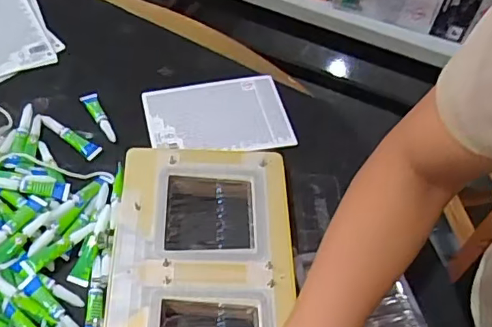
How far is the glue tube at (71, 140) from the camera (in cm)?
61.5
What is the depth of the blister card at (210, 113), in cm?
64.8
